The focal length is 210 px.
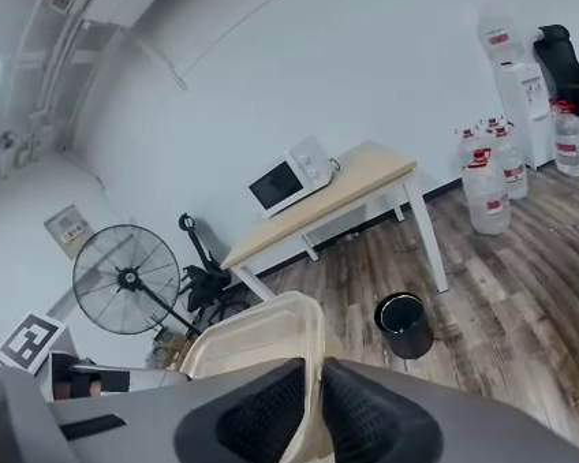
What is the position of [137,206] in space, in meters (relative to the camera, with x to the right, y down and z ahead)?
(-2.012, -0.365, 2.492)

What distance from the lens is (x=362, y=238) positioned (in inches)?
79.86

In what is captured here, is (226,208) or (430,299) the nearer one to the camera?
(430,299)

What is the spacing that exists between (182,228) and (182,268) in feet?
3.14

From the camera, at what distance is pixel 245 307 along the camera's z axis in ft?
7.49

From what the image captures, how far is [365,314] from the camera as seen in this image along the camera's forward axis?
1250mm

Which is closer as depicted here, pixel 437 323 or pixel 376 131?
pixel 437 323

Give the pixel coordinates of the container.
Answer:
[260, 335]

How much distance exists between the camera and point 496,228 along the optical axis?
39.84 inches

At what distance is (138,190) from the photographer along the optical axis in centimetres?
237.1

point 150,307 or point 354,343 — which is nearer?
point 354,343

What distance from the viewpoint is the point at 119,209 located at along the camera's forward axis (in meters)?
2.57

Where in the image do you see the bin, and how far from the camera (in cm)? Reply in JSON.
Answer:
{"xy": [403, 323], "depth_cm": 97.7}

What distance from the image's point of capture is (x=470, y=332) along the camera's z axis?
2.390ft

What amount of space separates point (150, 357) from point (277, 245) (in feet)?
7.76

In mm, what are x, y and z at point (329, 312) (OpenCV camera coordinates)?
(300, 605, 1473)

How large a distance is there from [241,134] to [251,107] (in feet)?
0.88

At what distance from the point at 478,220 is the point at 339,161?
1074mm

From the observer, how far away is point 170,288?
1611mm
